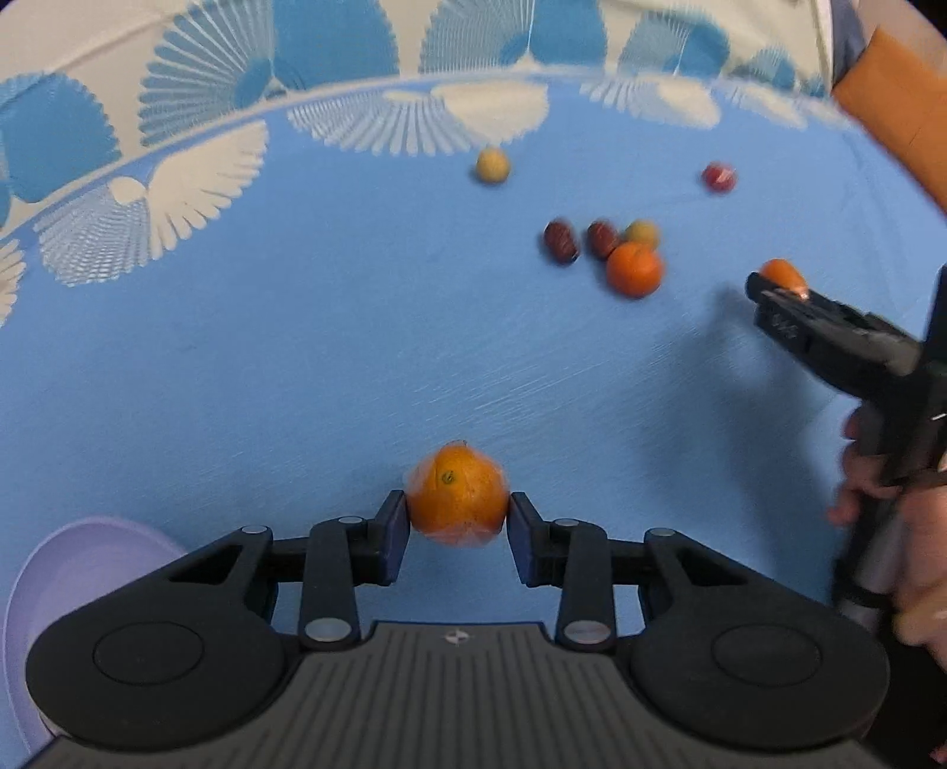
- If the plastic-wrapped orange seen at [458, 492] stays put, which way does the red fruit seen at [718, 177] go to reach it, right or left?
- left
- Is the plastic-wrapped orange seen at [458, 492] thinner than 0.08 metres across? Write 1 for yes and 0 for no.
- 1
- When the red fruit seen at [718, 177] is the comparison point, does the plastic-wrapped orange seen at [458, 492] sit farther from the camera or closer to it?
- closer
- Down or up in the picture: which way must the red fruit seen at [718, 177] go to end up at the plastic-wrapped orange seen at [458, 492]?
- down
